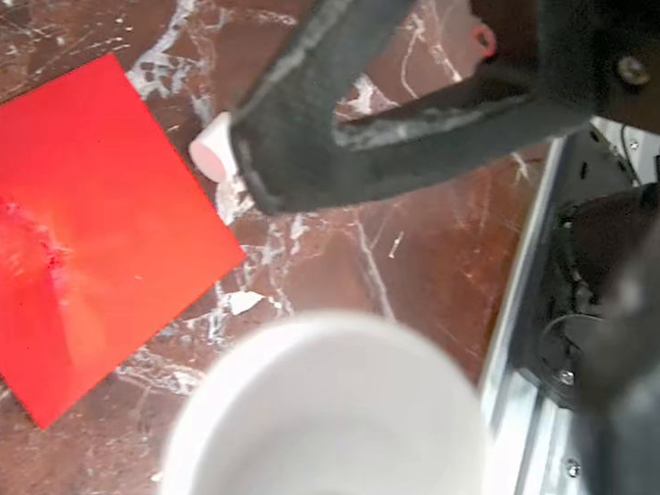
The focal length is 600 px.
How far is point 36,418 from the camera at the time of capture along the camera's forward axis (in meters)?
0.235

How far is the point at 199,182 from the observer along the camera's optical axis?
0.291 metres

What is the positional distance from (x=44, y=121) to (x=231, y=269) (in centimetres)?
10.3

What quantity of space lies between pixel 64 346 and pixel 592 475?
23.6 cm

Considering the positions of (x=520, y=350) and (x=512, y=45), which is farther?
(x=520, y=350)

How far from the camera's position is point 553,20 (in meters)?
0.105

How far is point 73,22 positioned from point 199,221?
0.103 metres

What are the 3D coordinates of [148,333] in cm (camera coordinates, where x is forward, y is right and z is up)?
(26.3, -7.8, -3.3)

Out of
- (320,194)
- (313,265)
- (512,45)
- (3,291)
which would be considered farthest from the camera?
(313,265)

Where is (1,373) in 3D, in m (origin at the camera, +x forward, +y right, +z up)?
(0.231, -0.123, -0.043)

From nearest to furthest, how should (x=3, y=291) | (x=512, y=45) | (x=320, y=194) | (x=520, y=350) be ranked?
(x=320, y=194) → (x=512, y=45) → (x=3, y=291) → (x=520, y=350)

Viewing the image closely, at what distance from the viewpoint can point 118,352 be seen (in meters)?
0.255

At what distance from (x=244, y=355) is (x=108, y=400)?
21.6 centimetres

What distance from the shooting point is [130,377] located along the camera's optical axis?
258mm

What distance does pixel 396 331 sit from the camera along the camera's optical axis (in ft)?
0.199

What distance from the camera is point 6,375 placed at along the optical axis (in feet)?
0.760

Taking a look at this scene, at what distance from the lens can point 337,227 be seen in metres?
0.329

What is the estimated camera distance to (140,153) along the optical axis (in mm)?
276

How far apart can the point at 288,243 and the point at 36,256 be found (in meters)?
0.118

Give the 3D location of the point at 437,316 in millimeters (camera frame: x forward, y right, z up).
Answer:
(355, 62, -36)

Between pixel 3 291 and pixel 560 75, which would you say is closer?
pixel 560 75

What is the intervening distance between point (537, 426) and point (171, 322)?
23.4 cm

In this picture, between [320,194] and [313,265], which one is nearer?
[320,194]
